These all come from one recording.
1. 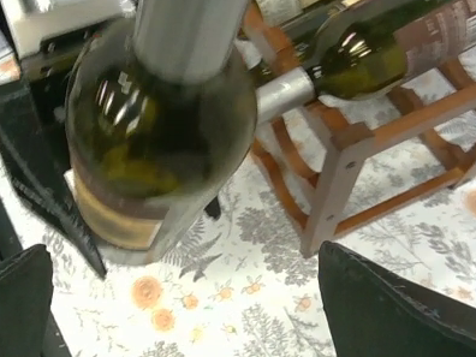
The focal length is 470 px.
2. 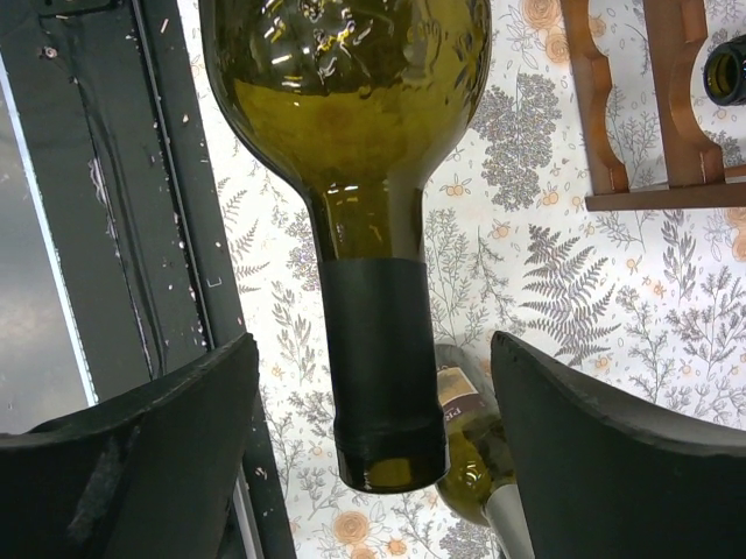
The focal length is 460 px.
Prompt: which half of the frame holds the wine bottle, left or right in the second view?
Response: right

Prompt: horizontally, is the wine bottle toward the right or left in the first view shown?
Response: left

